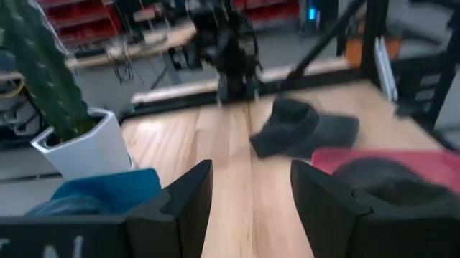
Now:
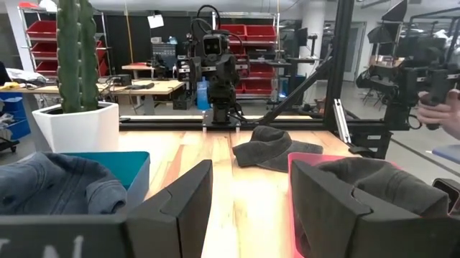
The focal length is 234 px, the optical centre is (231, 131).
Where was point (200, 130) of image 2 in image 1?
[216, 105]
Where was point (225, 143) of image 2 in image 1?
[243, 122]
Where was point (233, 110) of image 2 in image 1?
[250, 72]
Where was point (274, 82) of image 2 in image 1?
[302, 1]
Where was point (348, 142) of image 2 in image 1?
[394, 100]
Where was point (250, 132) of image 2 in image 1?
[271, 101]
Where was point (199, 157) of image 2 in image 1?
[215, 146]
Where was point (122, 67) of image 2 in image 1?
[134, 17]
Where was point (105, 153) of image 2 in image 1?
[112, 176]
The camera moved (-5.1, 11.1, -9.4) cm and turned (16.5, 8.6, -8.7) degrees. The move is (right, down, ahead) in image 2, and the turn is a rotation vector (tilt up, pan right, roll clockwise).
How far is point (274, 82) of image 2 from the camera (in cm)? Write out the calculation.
Same point in image 1: (302, 1)
Lens distortion: small
With the camera's turn undone = (302, 1) rotated by (-16.5, -8.6, 8.7) degrees = (271, 89)
Disparity in y = 89 - 82 = 7 px, too small to triangulate
Depth ≈ 366.0 cm
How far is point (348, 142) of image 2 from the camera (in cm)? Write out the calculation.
Same point in image 1: (394, 100)
Lens distortion: small
With the camera's turn undone = (394, 100) rotated by (-16.5, -8.6, 8.7) degrees = (346, 188)
Disparity in y = 188 - 142 = 46 px
Pixels from centre = 188 - 131 = 57 px
Depth = (focal length × move down - pixels from centre × move ahead) / disparity = (234 × 11.1 - 57 × (-9.4)) / 46 = (2597.4 - (-535.8)) / 46 = 3133.2 / 46 = 68.1 cm
